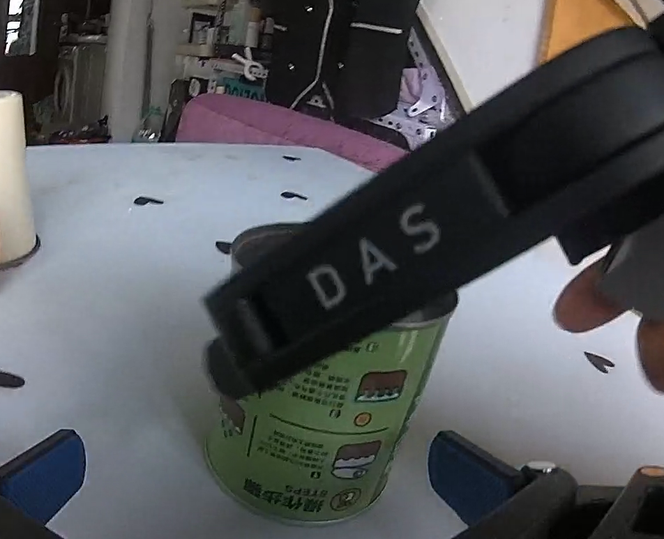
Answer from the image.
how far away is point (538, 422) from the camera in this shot about 25.3 cm
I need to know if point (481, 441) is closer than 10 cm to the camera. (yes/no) no
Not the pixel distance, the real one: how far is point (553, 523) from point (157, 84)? about 251.8 cm
